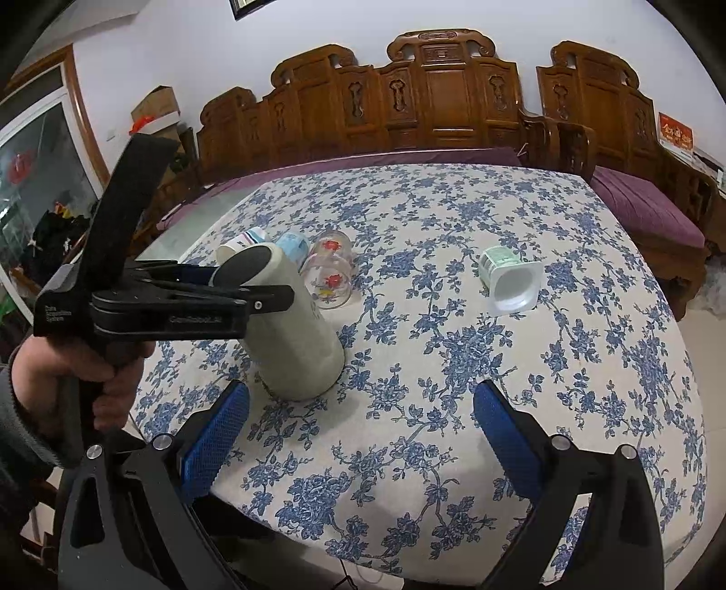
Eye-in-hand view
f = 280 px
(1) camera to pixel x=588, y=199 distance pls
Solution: 42.7 centimeters.
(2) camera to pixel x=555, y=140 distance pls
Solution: 53.0 centimeters.
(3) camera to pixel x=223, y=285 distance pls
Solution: 19.0 centimeters.
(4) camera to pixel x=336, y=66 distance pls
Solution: 106.5 centimeters.
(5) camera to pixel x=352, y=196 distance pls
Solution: 58.8 centimeters.
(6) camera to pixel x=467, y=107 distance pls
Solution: 99.1 centimeters.
